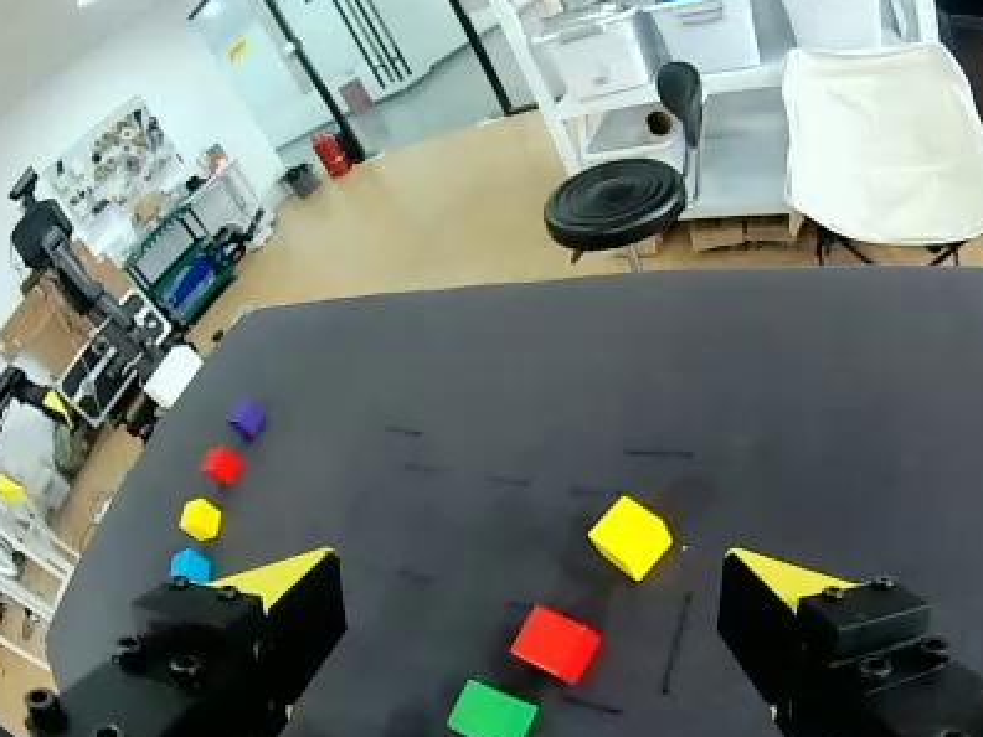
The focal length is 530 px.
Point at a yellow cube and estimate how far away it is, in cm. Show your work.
Position in the image: (629, 534)
Edge pixels: (611, 560), (652, 513)
Apparent size = √((652 - 611)² + (560 - 513)²) = 62 px
True size ≈ 3.3 cm
Distance from the camera = focal length × true size / apparent size = 530 × 3.3 / 62 = 28.2 cm
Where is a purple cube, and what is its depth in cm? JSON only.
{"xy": [249, 418], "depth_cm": 52.3}
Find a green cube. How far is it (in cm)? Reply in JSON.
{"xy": [497, 720], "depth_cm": 21.6}
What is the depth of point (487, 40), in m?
3.144
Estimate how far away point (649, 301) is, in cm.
42.6
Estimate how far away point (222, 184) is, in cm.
386.2
